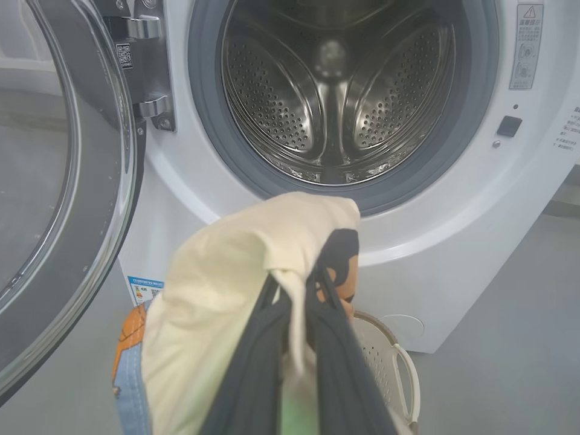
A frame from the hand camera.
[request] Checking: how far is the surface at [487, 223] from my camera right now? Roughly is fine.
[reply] 0.38 m.
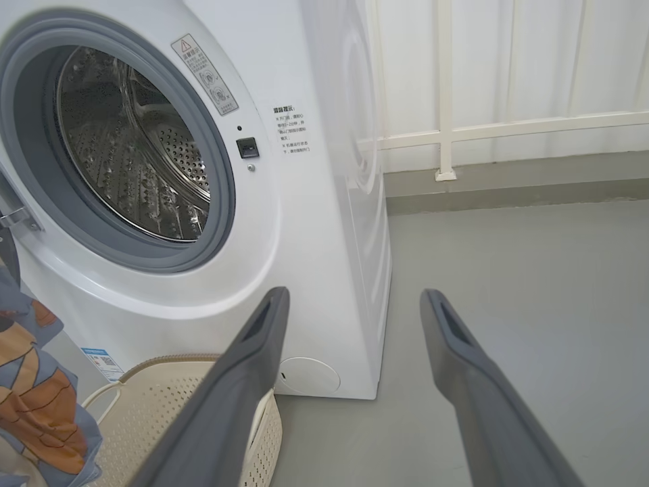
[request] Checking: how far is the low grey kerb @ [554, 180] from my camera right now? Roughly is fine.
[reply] 1.00 m.
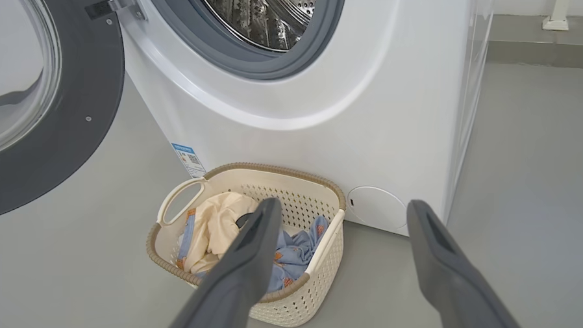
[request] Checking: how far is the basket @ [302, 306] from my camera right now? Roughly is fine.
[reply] 0.42 m.
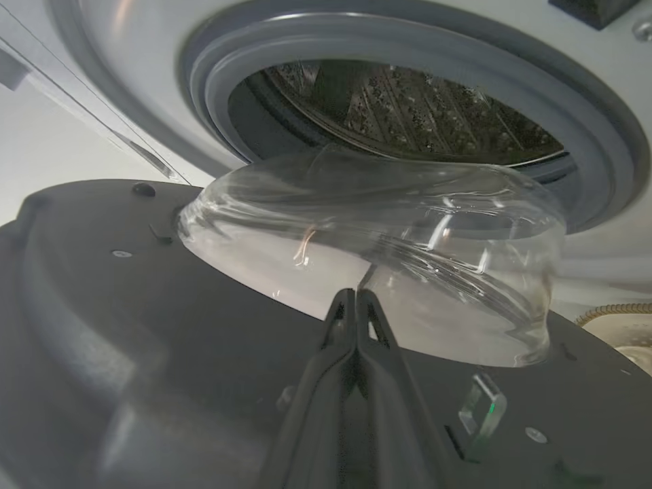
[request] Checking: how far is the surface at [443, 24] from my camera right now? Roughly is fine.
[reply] 0.11 m.
